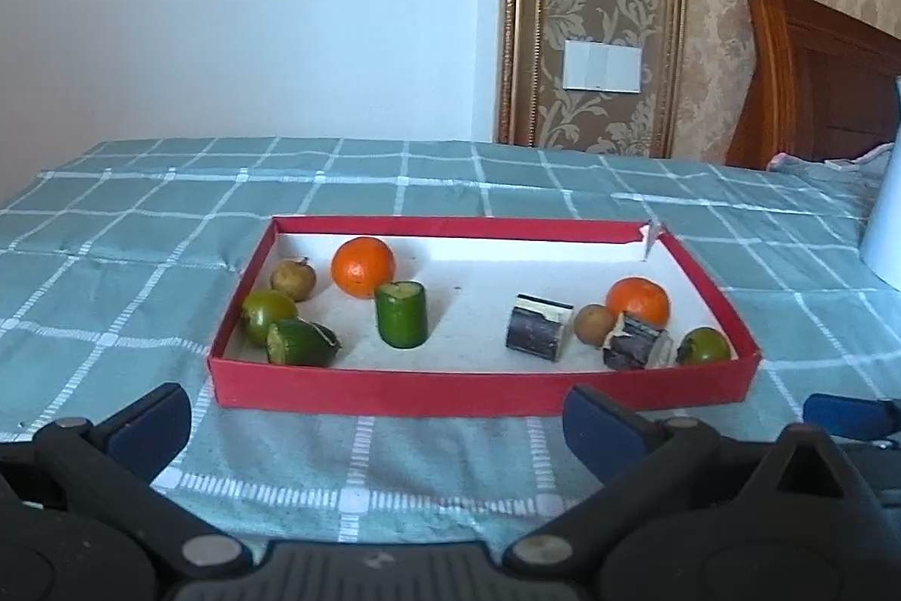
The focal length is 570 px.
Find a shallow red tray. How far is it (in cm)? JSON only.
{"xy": [470, 389], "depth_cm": 27.2}
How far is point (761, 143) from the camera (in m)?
1.01
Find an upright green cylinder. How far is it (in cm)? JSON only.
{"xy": [402, 313], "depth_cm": 33.2}
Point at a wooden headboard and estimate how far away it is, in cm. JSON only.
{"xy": [811, 74], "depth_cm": 98.0}
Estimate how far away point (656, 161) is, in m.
0.72
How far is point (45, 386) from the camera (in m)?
0.29
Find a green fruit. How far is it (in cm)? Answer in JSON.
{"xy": [267, 311], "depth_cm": 32.3}
